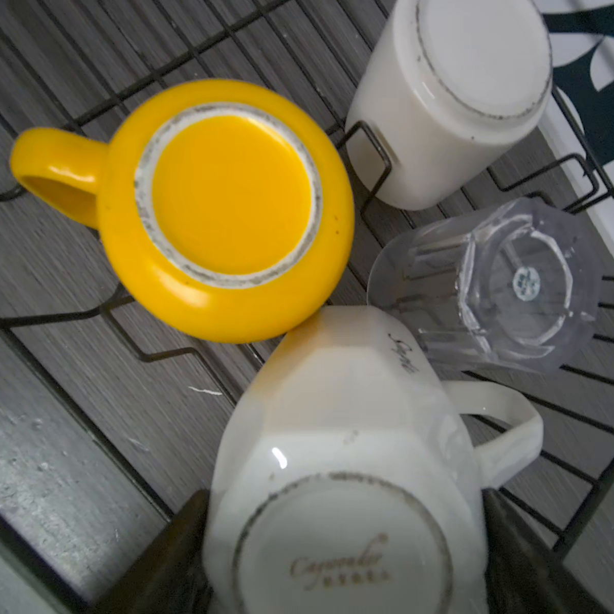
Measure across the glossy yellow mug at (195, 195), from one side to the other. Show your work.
True size ~ 6.9 cm
Edge pixels: (117, 273), (290, 101)
Apparent size = sqrt((290 - 117)**2 + (273 - 101)**2) = 244 px
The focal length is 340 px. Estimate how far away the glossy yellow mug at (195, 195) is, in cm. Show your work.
Distance from the camera = focal length * true size / apparent size = 340 * 6.9 / 244 = 9.6 cm
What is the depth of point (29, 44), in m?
0.191
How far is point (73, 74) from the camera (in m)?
0.196
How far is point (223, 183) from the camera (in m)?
0.094
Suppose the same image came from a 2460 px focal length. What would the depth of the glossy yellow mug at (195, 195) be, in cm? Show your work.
Distance from the camera = focal length * true size / apparent size = 2460 * 6.9 / 244 = 69.6 cm
